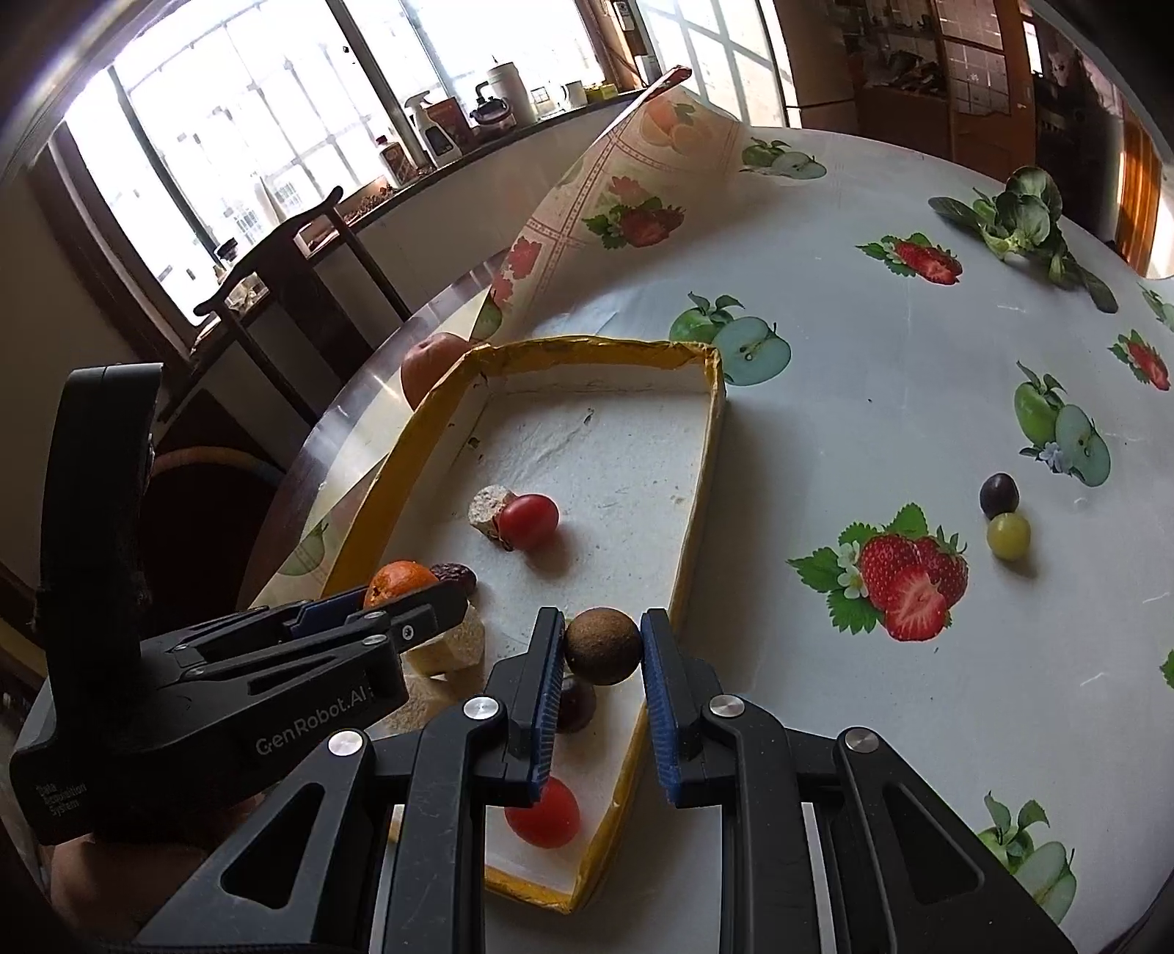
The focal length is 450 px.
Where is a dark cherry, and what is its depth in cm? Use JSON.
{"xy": [577, 704], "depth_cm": 17.5}
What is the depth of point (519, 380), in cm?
31.7
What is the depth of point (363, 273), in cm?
93.2
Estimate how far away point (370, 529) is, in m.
0.250
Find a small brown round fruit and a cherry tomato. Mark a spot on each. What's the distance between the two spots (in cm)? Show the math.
Small brown round fruit: pixel (605, 650), depth ≈ 10.6 cm
Cherry tomato: pixel (552, 823), depth ≈ 14.5 cm
Offset in the image plane ≈ 9.1 cm
Depth offset = 14.5 - 10.6 = 3.9 cm
Straight-line distance = √(offset in the image plane² + depth offset²) = √(9.1² + 3.9²) = 9.9 cm
